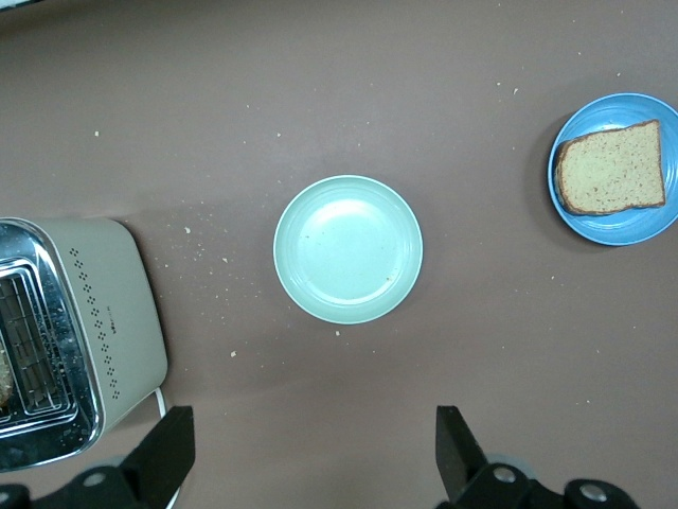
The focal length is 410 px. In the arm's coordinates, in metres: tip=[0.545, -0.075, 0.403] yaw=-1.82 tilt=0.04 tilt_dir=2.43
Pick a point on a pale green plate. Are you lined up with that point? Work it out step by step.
Pale green plate: pixel (349, 249)
Going straight down, the gripper lands at: (339, 269)
Error right in the picture: about 0.013 m
Error up in the picture: about 0.026 m
Picture right, in the arm's axes = (cos(yaw), sin(yaw)) = (cos(-1.82), sin(-1.82)) = (-0.247, -0.969)
Picture up, in the arm's axes = (-sin(yaw), cos(yaw)) = (0.969, -0.247)
Move = error right * picture right + error up * picture up = 0.013 * (-0.247, -0.969) + 0.026 * (0.969, -0.247) = (0.022, -0.019) m
Goal = tip + move = (0.545, -0.075) + (0.022, -0.019) = (0.567, -0.094) m
Length of the move = sqrt(0.022^2 + (-0.019)^2) = 0.029 m
Lined up (within 0.02 m)? 0.029 >= 0.02, so no
